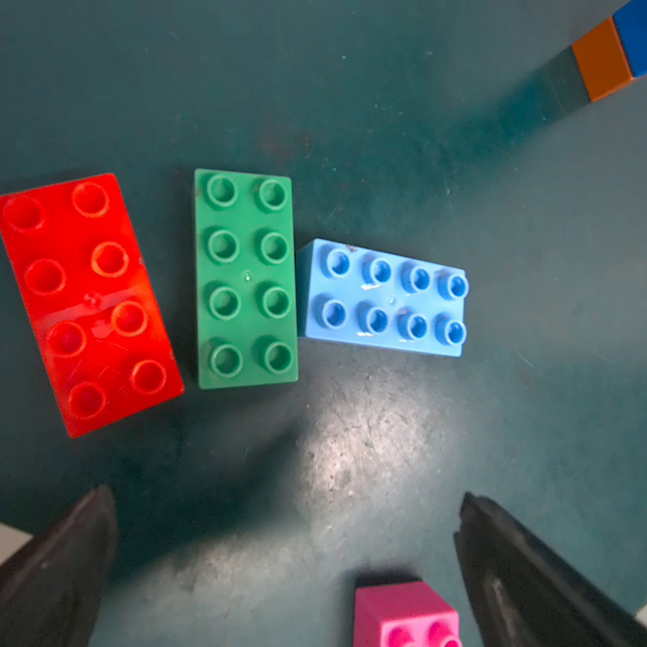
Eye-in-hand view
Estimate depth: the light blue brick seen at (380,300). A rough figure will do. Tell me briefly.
Depth: 5 in.
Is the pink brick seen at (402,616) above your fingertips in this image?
No.
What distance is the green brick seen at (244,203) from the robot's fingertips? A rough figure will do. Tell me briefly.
Looks like 3 in.
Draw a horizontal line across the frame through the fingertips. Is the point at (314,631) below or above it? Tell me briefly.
The point at (314,631) appears below the fingertips in the frame.
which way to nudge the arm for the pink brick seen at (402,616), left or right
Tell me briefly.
Right, judging by the image.
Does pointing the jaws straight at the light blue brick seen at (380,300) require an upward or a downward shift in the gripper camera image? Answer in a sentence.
Go up to aim at the light blue brick seen at (380,300).
